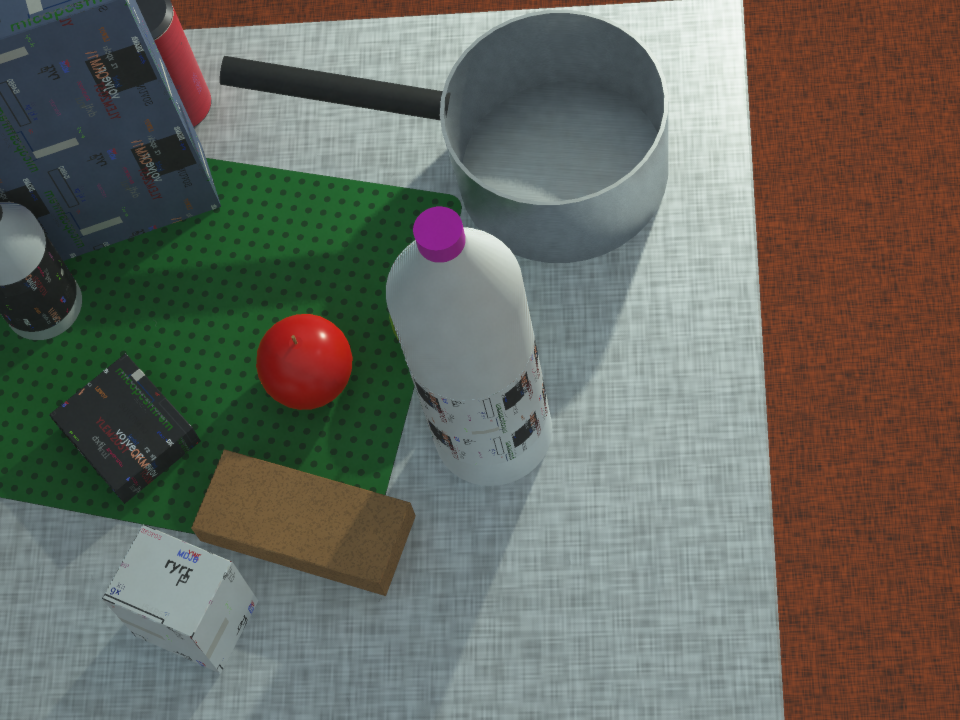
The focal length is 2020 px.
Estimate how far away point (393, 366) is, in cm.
152.1
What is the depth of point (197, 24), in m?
2.767
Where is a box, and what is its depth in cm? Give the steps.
Location: (125, 428)
Edges: (88, 383), (163, 471)
Apparent size = sqrt((163 - 88)^2 + (471 - 383)^2) = 116 px
True size: about 8.9 cm
Depth = focal length * true size / apparent size = 2020 * 8.9 / 116 = 155.0 cm
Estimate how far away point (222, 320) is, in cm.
155.5
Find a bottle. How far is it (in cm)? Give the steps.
Location: (470, 349)
Edges: (405, 358), (533, 332)
Apparent size = sqrt((533 - 405)^2 + (358 - 332)^2) = 131 px
True size: about 8.6 cm
Depth = focal length * true size / apparent size = 2020 * 8.6 / 131 = 132.6 cm
